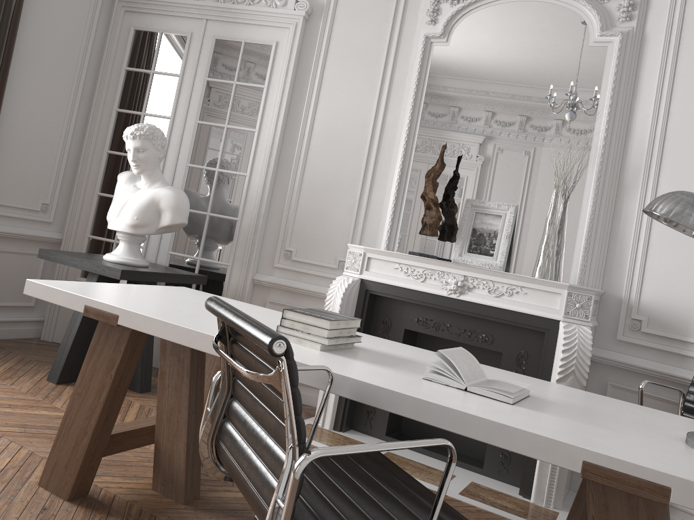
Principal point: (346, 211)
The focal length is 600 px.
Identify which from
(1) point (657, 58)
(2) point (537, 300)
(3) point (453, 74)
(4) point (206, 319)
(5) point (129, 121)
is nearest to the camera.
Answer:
(4) point (206, 319)

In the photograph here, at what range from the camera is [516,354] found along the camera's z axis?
3.36 meters

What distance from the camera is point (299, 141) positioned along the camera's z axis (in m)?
4.37

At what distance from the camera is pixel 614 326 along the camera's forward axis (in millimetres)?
3407

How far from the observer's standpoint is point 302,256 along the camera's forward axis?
4.29 m

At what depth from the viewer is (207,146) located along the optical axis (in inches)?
176

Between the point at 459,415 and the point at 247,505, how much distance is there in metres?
1.34

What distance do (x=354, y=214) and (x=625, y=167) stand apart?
1754 millimetres

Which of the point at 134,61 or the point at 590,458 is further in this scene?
the point at 134,61

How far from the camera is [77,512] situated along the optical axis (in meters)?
2.13

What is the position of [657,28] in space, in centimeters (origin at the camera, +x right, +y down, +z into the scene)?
(183, -108, 354)

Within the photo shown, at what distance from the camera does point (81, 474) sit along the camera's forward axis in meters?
2.21

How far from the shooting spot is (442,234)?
393 cm

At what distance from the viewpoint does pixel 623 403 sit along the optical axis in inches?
82.0

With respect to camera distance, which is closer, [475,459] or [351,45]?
[475,459]

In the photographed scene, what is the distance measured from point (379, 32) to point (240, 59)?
3.45 feet

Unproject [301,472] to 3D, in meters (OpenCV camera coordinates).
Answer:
(-0.08, 0.44, 1.01)

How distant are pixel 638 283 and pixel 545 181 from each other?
2.59 ft

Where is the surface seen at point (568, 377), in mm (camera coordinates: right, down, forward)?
(1116, 838, 3021)

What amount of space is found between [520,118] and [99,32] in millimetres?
3311

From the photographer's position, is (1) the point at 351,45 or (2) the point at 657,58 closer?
(2) the point at 657,58

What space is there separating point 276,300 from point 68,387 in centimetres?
143

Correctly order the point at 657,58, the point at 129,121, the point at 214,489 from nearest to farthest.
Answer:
1. the point at 214,489
2. the point at 657,58
3. the point at 129,121
